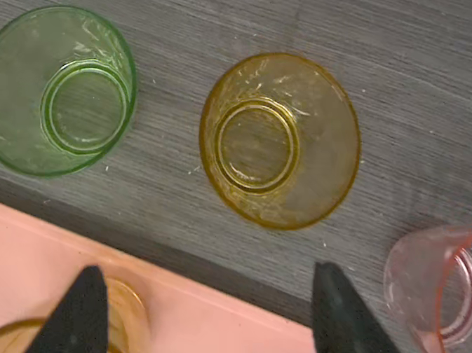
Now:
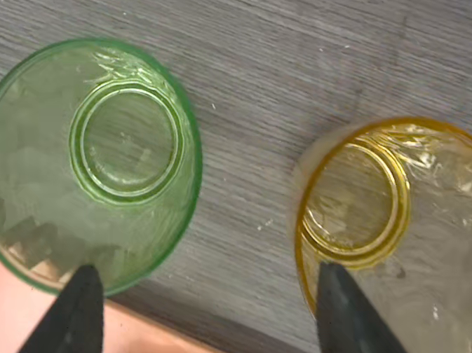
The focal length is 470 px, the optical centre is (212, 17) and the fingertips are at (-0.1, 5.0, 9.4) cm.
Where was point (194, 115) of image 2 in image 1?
[138, 87]
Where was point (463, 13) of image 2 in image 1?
[340, 10]
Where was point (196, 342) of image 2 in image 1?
[138, 261]
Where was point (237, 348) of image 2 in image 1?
[171, 266]
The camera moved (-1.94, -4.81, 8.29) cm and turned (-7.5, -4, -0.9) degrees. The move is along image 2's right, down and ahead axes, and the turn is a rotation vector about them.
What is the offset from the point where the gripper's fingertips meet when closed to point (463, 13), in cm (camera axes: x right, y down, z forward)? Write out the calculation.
In image 1: (340, 10)
Lens distortion: small
Corrected for the turn = (340, 10) rotated by (7.5, 4, 0.9) degrees = (378, -51)
Parallax in x = 378 - 463 = -85 px
Pixels from centre = 378 - 212 = 166 px
Depth = (focal length · move right - pixels from centre · move ahead) / parallax = (470 · (-1.94) - 166 · 8.29) / (-85) = (-911.8 - 1376.14) / (-85) = -2287.94 / (-85) = 26.9 cm
Right of the camera = (x - centre x) · depth / focal length = (463 - 212) · 26.9 / 470 = 14.4 cm
Down from the camera = (y - centre y) · depth / focal length = (13 - 17) · 26.9 / 470 = -0.2 cm
Offset = (right, down, depth) - fingertips = (14.4, -0.2, 26.9) - (-0.1, 5.0, 9.4) = (14.5, -5.2, 17.5) cm
Would the fingertips close on that exact spot? no
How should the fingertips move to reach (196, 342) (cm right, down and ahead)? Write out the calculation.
In image 1: (138, 261)
Lens distortion: small
Corrected for the turn = (138, 261) rotated by (7.5, 4, 0.9) degrees = (171, 185)
Parallax in y = 185 - 342 = -157 px
Pixels from centre = 185 - 17 = 168 px
Depth = (focal length · move down - pixels from centre · move ahead) / parallax = (470 · (-4.81) - 168 · 8.29) / (-157) = (-2260.7 - 1392.72) / (-157) = -3653.42 / (-157) = 23.3 cm
Right of the camera ≈ -0.7 cm
Down from the camera ≈ 15.1 cm
Offset = (right, down, depth) - fingertips = (-0.7, 15.1, 23.3) - (-0.1, 5.0, 9.4) = (-0.6, 10.1, 13.9) cm
Would the fingertips close on that exact spot? no
